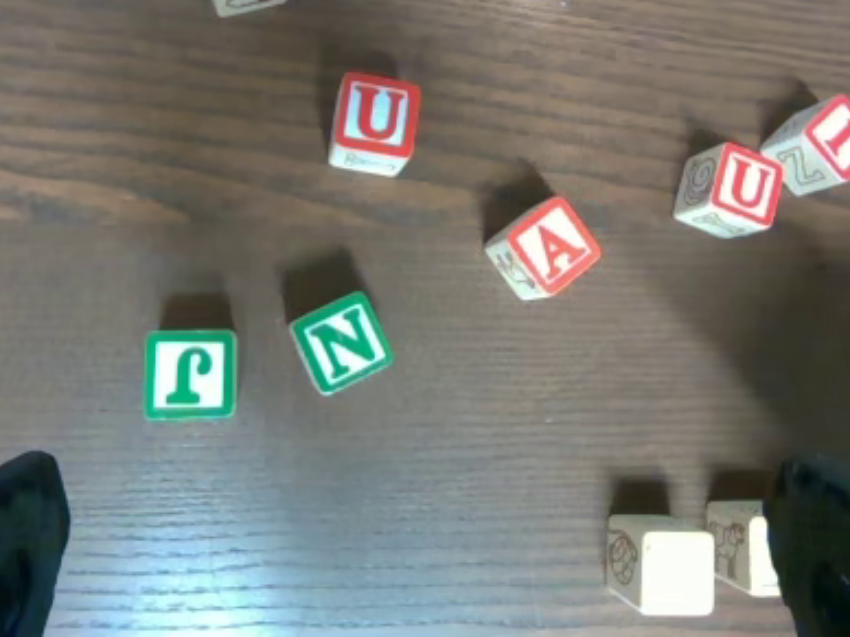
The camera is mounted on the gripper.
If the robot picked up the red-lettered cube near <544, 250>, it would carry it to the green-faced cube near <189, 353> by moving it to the left in the frame.
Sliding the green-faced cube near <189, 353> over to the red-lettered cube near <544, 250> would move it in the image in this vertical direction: up.
